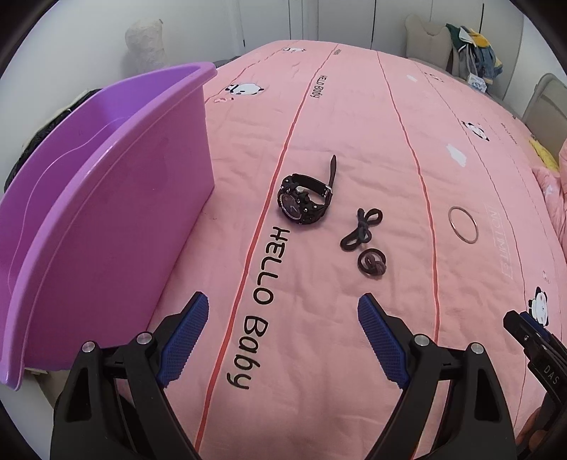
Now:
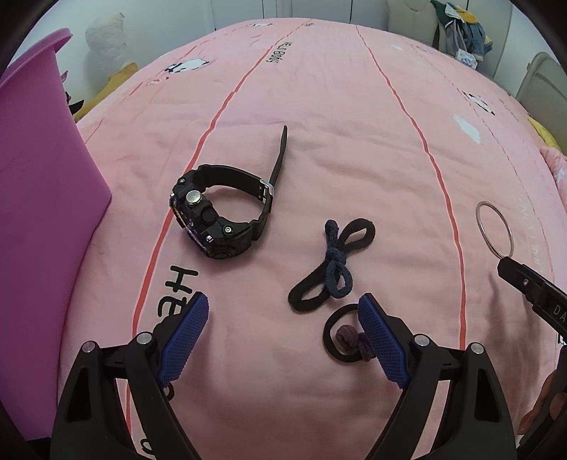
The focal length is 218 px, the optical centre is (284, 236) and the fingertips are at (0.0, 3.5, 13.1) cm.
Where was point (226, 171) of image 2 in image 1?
[307, 179]
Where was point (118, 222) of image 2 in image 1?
[228, 200]
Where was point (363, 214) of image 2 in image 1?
[376, 206]
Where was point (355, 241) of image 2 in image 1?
[372, 219]
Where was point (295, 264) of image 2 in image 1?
[342, 228]
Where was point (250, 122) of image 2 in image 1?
[310, 148]
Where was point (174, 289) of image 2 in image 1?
[276, 238]
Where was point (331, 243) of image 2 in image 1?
[360, 219]
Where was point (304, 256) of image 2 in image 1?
[347, 225]
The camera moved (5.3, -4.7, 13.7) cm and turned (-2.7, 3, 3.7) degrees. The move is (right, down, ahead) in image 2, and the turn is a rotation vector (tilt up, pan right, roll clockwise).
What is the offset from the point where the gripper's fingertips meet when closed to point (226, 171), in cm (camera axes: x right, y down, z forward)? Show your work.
Same point in image 1: (307, 179)
Lens distortion: small
Corrected for the turn = (307, 179) rotated by (2.7, -3, -3.7) degrees = (292, 167)
Shift in x = 292 - 226 = 66 px
Pixels from centre = 292 - 284 = 8 px
Depth = (focal length × move right - pixels from centre × move ahead) / shift = (218 × 5.3 - 8 × 13.7) / 66 = (1155.4 - 109.6) / 66 = 1045.8 / 66 = 15.8 cm
Right of the camera ≈ -4.5 cm
Down from the camera ≈ -5.0 cm
From the fingertips = (right, down, depth) - fingertips = (-4.5, -5.0, 15.8) - (0.0, 3.5, 13.1) = (-4.5, -8.5, 2.7) cm
Between the fingers? no
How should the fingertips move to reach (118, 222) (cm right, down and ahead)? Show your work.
Same point in image 1: (228, 200)
Lens distortion: too large to triangulate
Depth ≈ 16.0 cm
Right of the camera ≈ -15.5 cm
Down from the camera ≈ -1.4 cm
From the fingertips = (right, down, depth) - fingertips = (-15.5, -1.4, 16.0) - (0.0, 3.5, 13.1) = (-15.5, -4.9, 2.9) cm
Between the fingers? no
